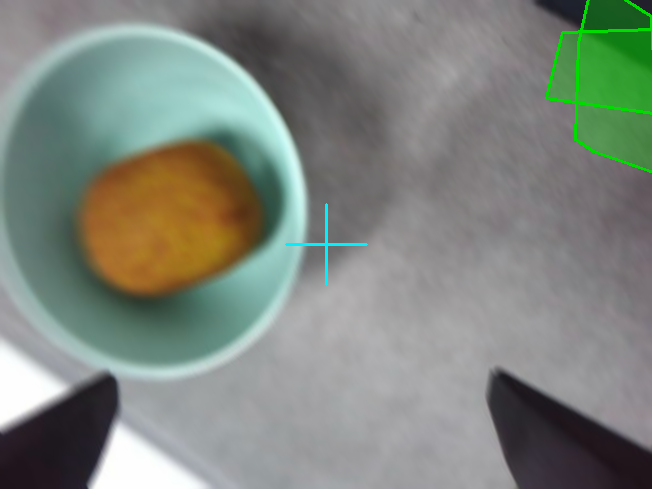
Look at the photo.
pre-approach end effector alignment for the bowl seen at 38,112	9.9 cm to the left; 5.8 cm up
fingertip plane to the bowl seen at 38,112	9.2 cm
